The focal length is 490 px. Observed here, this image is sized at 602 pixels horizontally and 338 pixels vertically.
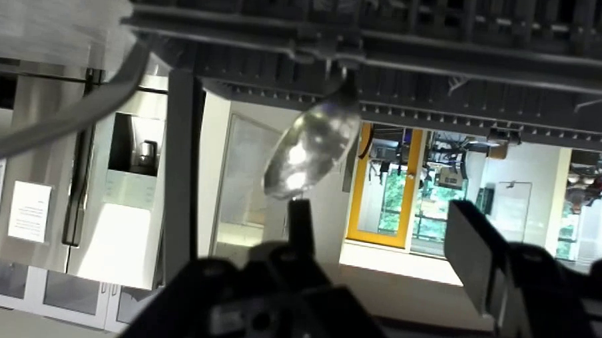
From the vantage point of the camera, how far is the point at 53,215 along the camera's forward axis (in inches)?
102.95

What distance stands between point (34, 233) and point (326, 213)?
3073 mm

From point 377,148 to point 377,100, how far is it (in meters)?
6.29

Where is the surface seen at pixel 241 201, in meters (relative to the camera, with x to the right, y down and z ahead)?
(-0.381, 0.210, 3.100)

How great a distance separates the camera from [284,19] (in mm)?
133

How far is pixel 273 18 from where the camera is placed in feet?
0.44

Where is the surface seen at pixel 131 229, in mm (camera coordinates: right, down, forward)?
(-893, 321, 2546)

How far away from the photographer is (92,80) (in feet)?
8.54

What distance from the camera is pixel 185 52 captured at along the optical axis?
201mm

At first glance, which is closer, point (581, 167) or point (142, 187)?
point (142, 187)

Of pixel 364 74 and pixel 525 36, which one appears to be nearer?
pixel 525 36

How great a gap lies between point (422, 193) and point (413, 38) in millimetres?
6584

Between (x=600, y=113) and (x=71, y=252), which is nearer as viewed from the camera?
(x=600, y=113)

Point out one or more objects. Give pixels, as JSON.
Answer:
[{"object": "silver spoon", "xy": [312, 149]}]

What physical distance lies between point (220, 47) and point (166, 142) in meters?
0.05

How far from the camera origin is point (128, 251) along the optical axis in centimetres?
254.0

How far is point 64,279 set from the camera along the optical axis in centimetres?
308.0

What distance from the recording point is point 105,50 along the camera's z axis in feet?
2.93
